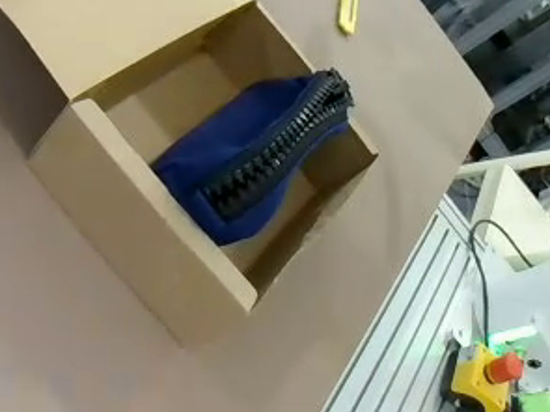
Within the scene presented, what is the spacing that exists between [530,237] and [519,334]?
18.04 inches

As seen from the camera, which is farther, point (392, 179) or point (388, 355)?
point (388, 355)

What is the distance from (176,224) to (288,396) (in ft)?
0.64

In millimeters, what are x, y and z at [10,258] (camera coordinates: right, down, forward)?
(-181, 34, 437)

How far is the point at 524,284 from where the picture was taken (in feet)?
3.07

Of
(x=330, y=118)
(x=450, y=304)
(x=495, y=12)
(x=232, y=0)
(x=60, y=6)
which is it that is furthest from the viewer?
(x=495, y=12)

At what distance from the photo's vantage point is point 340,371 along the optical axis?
23.10 inches

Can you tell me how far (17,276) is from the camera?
1.429 feet

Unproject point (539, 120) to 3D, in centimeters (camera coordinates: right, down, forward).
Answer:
(109.3, -36.3, 264.5)

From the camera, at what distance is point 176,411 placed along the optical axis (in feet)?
1.54

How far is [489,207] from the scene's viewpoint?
1251mm

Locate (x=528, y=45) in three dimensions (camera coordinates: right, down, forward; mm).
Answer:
(1052, -680, 2644)

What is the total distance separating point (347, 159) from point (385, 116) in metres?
0.20

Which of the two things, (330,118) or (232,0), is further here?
(232,0)

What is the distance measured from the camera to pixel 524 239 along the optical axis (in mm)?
1301

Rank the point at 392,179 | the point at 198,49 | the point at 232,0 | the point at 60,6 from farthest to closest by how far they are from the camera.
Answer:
the point at 392,179
the point at 198,49
the point at 232,0
the point at 60,6

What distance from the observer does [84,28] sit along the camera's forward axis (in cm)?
44.5

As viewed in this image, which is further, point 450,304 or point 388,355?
point 450,304

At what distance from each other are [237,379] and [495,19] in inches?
84.33

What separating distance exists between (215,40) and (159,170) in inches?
8.72

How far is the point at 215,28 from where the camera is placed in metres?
0.58

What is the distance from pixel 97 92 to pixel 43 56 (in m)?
0.05

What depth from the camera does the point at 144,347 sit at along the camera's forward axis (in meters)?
0.48
